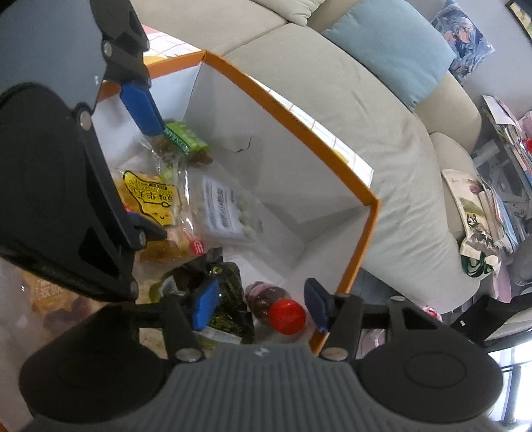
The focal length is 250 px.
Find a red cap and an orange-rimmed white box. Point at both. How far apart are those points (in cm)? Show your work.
Red cap: at (287, 315), depth ≈ 14.3 cm
Orange-rimmed white box: at (318, 210), depth ≈ 24.4 cm
Gap in the image plane ≈ 8.0 cm
Depth gap = 24.4 − 14.3 = 10.1 cm
Straight-line distance = √(gap in the image plane² + depth gap²) = √(8.0² + 10.1²) = 12.9 cm
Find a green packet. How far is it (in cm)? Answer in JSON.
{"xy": [176, 131], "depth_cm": 21.9}
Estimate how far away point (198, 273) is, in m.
0.159
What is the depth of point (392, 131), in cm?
54.3
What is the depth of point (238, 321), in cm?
16.6
